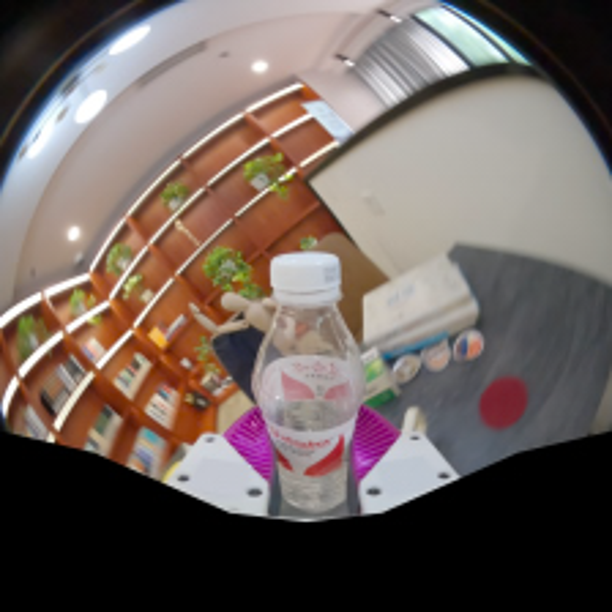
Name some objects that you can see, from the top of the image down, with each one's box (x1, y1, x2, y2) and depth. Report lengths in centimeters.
1. wooden bookshelf: [0, 85, 344, 464]; 211.4 cm
2. green potted plant: [243, 153, 292, 199]; 198.4 cm
3. green potted plant: [161, 183, 189, 213]; 188.4 cm
4. green potted plant: [301, 235, 317, 251]; 226.2 cm
5. green potted plant: [107, 243, 134, 276]; 186.3 cm
6. green potted plant: [202, 246, 262, 298]; 221.5 cm
7. green potted plant: [123, 273, 153, 303]; 207.8 cm
8. small round container: [454, 331, 484, 361]; 35.5 cm
9. small round container: [421, 339, 451, 372]; 39.5 cm
10. green and white box: [361, 347, 402, 407]; 38.2 cm
11. small round container: [393, 355, 421, 385]; 43.4 cm
12. book: [126, 429, 167, 478]; 134.5 cm

